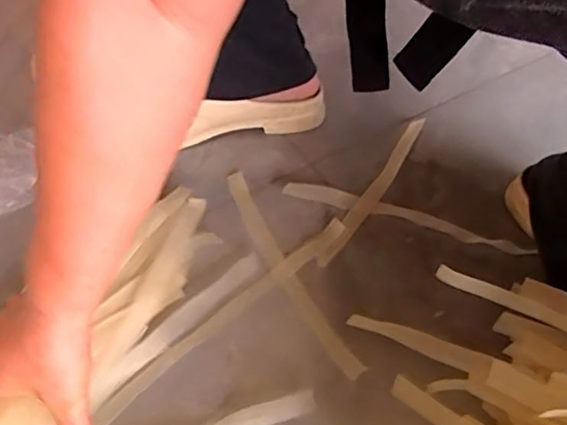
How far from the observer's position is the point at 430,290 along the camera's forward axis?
51.0 centimetres

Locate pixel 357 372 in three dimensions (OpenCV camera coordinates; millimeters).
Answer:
(63, 134, 449)

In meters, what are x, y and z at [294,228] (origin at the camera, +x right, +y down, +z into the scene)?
(0.012, 0.017, 0.555)

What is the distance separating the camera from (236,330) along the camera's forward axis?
0.49m

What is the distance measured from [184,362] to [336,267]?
0.535 feet

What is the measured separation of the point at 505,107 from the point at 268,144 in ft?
0.94

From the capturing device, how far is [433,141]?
2.062ft

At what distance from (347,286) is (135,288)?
189mm

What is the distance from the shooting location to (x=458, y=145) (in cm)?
63.5

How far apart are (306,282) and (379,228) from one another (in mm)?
98

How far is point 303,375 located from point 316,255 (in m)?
0.12

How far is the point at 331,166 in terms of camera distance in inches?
24.35

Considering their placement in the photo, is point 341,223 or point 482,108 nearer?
point 341,223

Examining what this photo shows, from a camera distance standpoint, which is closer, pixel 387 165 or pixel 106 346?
pixel 106 346

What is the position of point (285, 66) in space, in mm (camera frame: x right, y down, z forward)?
(4, -155, 598)

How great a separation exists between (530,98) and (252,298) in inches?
16.55

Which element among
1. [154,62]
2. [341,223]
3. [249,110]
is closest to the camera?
[154,62]

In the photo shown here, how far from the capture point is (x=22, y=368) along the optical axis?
1.226 ft

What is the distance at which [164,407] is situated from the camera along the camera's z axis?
442mm

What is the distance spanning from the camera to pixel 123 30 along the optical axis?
289 millimetres

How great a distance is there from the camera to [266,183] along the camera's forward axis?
599mm

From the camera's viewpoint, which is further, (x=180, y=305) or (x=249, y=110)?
(x=249, y=110)

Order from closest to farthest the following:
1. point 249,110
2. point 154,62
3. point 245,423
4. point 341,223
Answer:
point 154,62 → point 245,423 → point 341,223 → point 249,110
